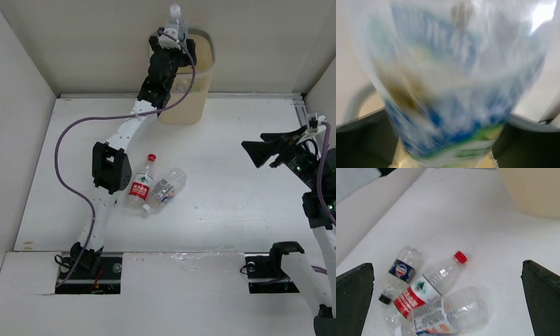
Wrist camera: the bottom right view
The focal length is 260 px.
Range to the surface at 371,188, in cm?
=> 91.3
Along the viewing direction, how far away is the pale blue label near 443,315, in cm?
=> 49.6
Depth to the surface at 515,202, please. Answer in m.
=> 0.631
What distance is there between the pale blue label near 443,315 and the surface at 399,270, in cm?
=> 20.4
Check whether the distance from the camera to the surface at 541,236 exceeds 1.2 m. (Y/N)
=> N
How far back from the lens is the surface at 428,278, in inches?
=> 22.8
